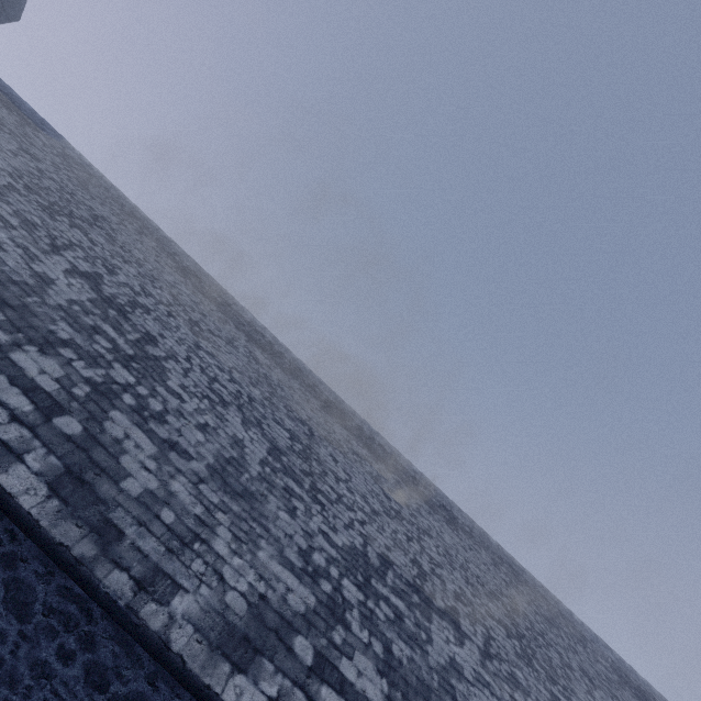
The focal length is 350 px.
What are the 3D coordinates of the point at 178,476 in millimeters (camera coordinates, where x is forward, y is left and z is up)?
(5527, 2710, -1985)

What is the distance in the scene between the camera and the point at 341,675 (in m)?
4.88

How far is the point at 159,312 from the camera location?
8817 millimetres

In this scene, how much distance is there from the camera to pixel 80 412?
514 centimetres

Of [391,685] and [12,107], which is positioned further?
[12,107]

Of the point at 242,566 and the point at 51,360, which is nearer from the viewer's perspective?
the point at 242,566

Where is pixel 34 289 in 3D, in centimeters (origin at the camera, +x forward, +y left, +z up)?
(632, 569, 109)

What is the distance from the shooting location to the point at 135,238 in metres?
11.1

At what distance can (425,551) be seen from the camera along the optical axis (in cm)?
904

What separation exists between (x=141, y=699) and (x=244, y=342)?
27.9ft

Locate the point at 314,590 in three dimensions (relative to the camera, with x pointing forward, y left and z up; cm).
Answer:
(566, 58, -387)

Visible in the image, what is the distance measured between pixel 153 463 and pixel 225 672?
2873mm

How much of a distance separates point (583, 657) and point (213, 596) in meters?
12.3

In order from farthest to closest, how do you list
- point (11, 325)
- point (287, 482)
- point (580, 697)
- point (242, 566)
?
point (580, 697) → point (287, 482) → point (11, 325) → point (242, 566)

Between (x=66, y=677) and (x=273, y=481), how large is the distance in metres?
3.76

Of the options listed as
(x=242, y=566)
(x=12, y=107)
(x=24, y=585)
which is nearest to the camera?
(x=24, y=585)

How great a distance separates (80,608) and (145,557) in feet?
2.28

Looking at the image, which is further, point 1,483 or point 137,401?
point 137,401

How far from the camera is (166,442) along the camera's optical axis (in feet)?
19.2

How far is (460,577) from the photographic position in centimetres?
924

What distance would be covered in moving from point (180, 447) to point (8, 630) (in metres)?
2.76

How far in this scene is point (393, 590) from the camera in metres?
6.99

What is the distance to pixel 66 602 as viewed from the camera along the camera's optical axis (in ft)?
12.4
